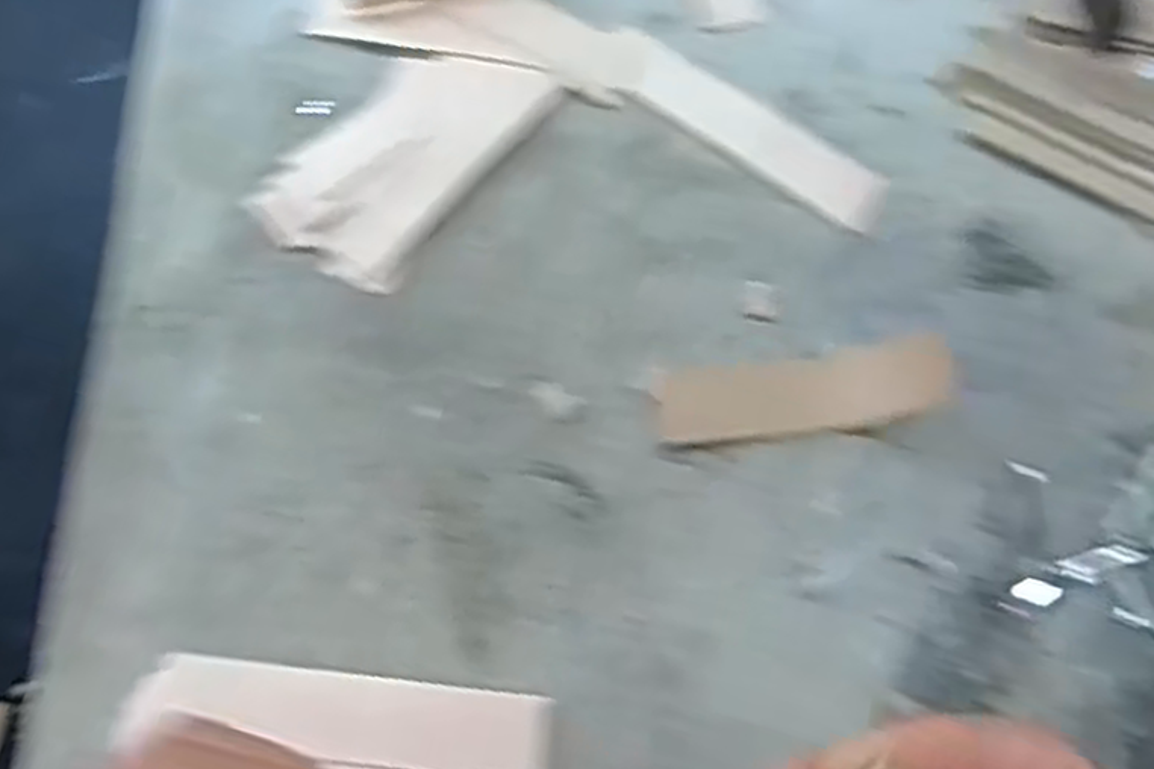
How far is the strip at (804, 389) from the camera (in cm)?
30.0
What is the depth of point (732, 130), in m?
0.325
